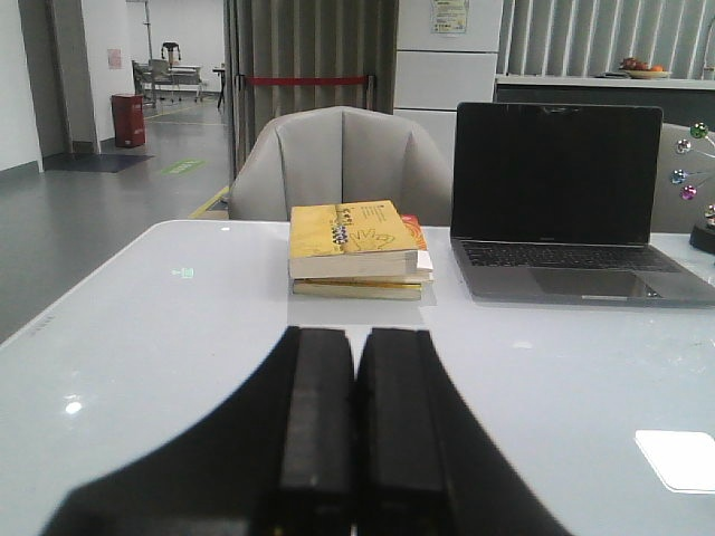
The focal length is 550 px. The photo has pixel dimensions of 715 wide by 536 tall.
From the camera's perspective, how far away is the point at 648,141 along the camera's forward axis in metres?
0.811

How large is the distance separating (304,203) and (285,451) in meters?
1.121

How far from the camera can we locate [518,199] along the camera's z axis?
0.827 meters

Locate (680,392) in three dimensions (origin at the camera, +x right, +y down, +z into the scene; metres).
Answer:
(0.279, 0.129, 0.477)

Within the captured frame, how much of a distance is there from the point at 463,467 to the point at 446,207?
1054mm

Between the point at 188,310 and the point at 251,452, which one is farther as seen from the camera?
the point at 188,310

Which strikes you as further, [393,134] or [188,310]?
[393,134]

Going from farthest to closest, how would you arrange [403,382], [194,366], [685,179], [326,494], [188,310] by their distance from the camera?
[685,179] → [188,310] → [194,366] → [403,382] → [326,494]

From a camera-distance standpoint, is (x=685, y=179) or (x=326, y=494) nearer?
(x=326, y=494)

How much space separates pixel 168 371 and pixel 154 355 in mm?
34

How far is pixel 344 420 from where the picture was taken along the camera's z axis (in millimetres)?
85

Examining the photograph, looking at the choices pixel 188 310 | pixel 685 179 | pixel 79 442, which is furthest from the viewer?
pixel 685 179

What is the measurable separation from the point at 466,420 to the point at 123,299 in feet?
2.039

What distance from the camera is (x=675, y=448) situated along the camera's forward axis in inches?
16.07

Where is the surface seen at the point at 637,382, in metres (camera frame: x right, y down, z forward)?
(0.248, 0.124, 0.492)

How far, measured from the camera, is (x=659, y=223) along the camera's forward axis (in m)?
1.030

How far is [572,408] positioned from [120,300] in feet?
1.600

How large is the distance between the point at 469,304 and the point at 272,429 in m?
0.578

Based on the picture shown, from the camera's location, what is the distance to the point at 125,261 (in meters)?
0.745

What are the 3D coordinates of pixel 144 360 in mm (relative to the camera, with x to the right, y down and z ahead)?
(-199, 109, 512)

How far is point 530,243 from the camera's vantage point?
2.702ft

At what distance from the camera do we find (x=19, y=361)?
0.505m

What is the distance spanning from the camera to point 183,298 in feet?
2.105
